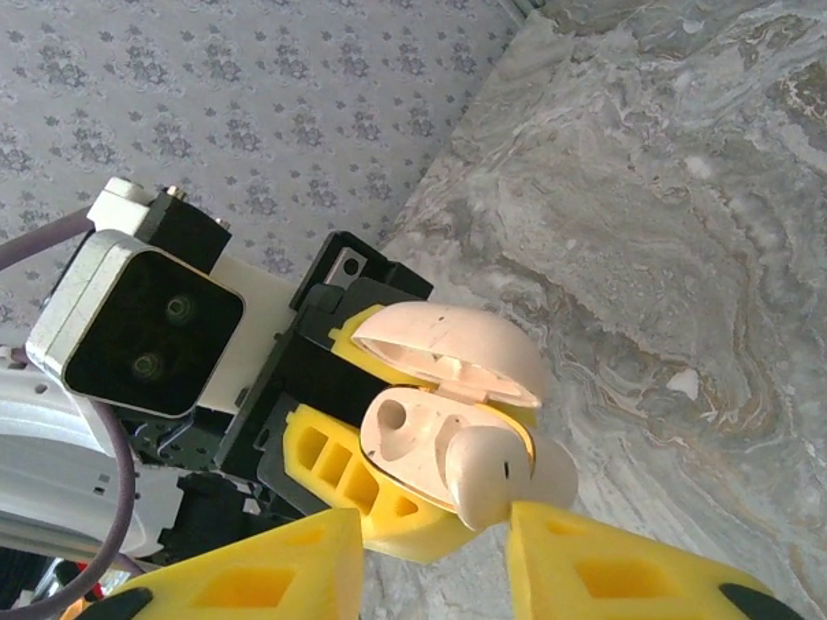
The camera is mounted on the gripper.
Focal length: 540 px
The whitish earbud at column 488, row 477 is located 13 millimetres from the end effector's fingertips.
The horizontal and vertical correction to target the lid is 3 millimetres to the right and 23 millimetres up.
